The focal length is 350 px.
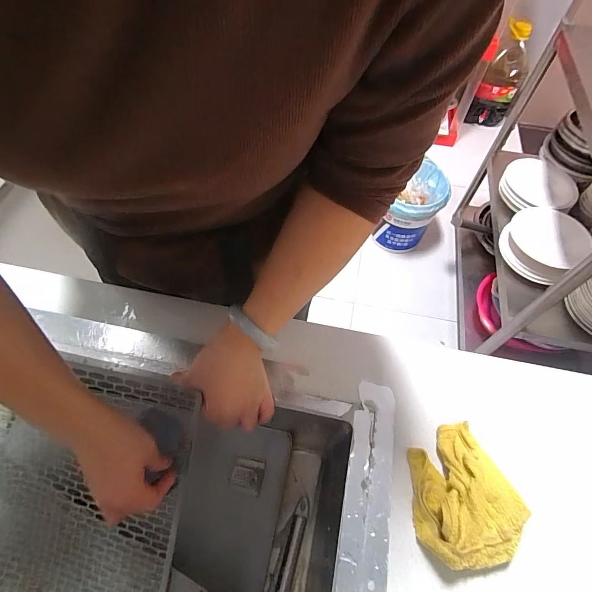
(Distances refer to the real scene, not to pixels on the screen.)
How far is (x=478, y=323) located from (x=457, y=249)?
481 millimetres

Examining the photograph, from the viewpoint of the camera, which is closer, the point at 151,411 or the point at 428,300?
the point at 151,411

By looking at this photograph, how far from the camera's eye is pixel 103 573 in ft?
1.44

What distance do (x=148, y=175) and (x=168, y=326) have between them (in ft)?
1.27

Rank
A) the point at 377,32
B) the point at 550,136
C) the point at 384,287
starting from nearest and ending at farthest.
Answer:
1. the point at 377,32
2. the point at 550,136
3. the point at 384,287

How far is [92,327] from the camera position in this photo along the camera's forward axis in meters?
0.49

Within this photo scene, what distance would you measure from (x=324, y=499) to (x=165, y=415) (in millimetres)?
286

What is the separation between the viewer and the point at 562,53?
1.00 meters

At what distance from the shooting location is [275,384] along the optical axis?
16.92 inches

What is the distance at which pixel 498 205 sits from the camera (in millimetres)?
1218

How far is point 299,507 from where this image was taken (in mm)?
530

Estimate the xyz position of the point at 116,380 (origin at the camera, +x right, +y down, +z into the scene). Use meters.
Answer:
(-0.225, 0.107, 0.436)

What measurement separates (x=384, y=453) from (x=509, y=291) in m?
0.83

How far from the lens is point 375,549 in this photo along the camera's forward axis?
337 millimetres

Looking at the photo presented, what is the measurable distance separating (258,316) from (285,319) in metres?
0.03

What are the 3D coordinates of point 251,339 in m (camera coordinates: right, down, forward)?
(-0.046, 0.046, 0.360)

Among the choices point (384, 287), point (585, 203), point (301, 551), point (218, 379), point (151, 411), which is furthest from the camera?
point (384, 287)

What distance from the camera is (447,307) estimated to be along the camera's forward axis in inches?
58.91

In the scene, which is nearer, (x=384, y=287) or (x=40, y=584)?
(x=40, y=584)

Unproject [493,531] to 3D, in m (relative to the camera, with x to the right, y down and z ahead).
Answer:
(0.190, 0.228, 0.325)

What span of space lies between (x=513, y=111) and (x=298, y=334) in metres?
1.38

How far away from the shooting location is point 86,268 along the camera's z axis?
770 millimetres

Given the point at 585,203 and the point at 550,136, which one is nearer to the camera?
the point at 585,203
